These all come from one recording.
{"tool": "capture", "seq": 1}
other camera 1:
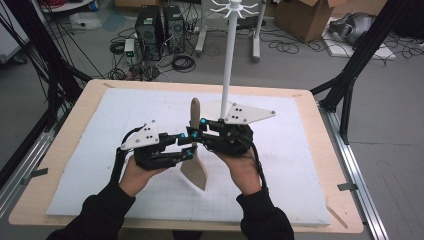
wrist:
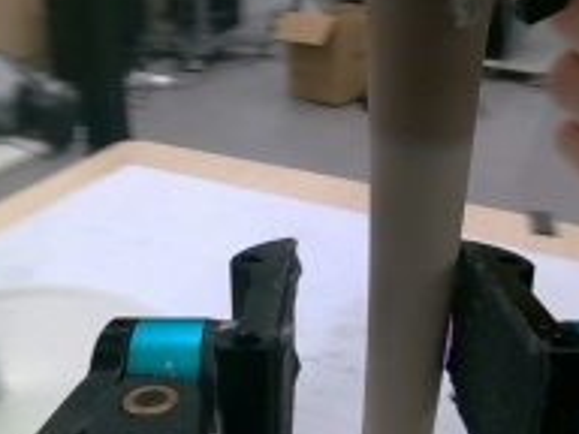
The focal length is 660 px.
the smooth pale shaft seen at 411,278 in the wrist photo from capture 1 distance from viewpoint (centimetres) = 10
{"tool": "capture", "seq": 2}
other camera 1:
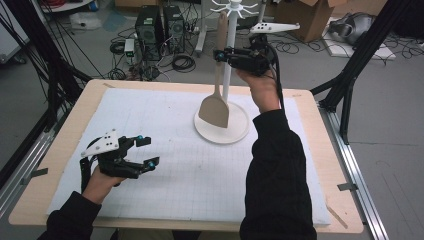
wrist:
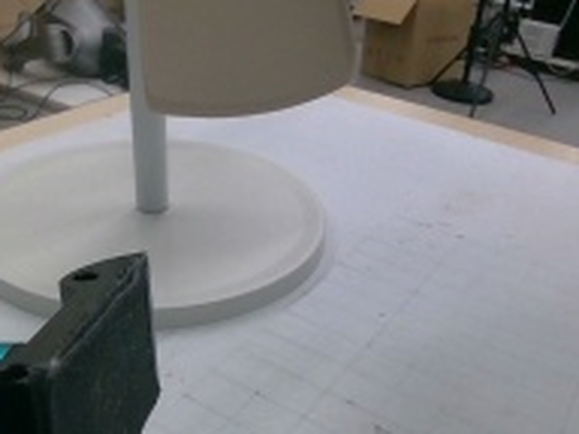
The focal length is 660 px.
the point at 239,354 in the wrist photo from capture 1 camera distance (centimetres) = 8
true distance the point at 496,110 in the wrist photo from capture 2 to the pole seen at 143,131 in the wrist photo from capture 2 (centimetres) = 280
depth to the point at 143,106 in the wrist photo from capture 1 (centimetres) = 314
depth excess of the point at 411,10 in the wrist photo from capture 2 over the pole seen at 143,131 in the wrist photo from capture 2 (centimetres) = 257
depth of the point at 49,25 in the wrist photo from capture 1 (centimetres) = 344
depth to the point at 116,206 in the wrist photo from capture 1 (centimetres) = 56
